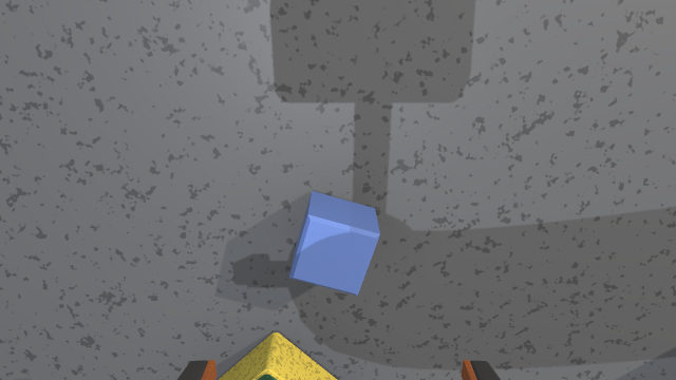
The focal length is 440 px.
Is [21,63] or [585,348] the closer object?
[21,63]

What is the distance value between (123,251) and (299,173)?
0.095 m

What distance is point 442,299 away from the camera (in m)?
0.220

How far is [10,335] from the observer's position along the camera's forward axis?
8.97 inches

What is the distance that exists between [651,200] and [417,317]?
4.81 inches

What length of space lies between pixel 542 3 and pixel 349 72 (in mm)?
81

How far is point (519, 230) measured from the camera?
0.207m

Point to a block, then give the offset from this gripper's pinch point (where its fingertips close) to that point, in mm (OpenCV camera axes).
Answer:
(335, 243), offset (-1, -32, 44)

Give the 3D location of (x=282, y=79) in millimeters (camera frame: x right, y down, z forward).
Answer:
(-23, -46, 183)

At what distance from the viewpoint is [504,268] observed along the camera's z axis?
0.701 ft

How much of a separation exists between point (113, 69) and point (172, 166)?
0.152 feet

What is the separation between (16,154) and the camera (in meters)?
0.194

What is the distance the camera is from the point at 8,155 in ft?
0.638

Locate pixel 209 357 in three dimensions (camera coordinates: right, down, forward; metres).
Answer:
(-0.069, 0.089, 0.233)

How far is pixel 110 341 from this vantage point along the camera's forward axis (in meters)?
0.229

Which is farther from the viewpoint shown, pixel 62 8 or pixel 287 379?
pixel 287 379

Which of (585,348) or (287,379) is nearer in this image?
(287,379)

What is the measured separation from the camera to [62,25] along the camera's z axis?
0.576 ft
